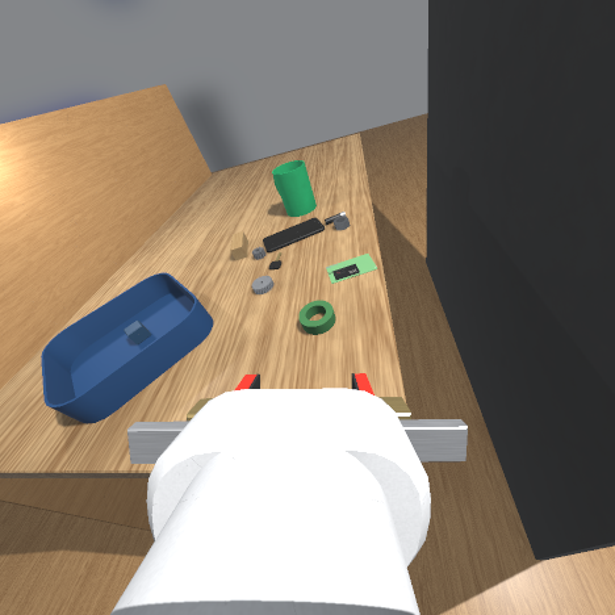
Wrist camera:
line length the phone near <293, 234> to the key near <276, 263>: 0.103 metres
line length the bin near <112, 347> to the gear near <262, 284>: 0.303 metres
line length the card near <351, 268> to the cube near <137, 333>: 0.402 metres
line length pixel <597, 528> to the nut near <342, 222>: 0.703 metres
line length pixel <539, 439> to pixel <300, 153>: 1.252 metres
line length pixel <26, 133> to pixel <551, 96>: 1.043 metres
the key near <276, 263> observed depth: 0.569 metres
